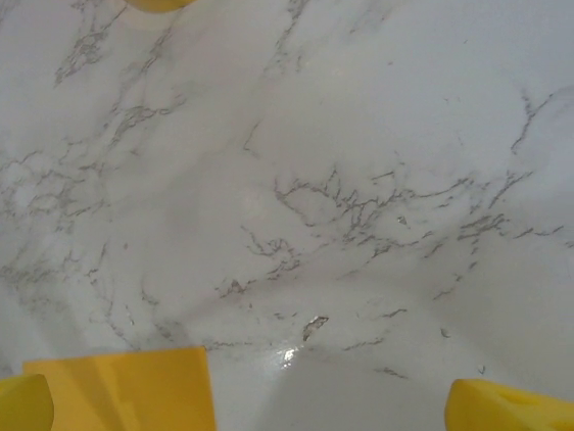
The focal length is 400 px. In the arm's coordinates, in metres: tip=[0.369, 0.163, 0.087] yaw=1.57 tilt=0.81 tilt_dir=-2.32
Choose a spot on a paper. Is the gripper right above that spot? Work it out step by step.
Paper: pixel (135, 414)
Spot straight below the gripper: (368, 352)
Gap right in the image ~ -0.137 m
Gap up in the image ~ -0.049 m
Image right, in the arm's axes = (cos(yaw), sin(yaw)) = (cos(1.57), sin(1.57)) = (0.001, 1.000)
Image up, in the arm's axes = (-sin(yaw), cos(yaw)) = (-1.000, 0.001)
Move = gap right * image right + gap up * image up = -0.137 * (0.001, 1.000) + (-0.049) * (-1.000, 0.001) = (0.049, -0.137) m
New position = tip + move = (0.369, 0.163) + (0.049, -0.137) = (0.418, 0.026) m
Distance to move = sqrt(0.049**2 + (-0.137)**2) = 0.145 m
Lined up (within 0.02 m)? 0.145 >= 0.02, so no
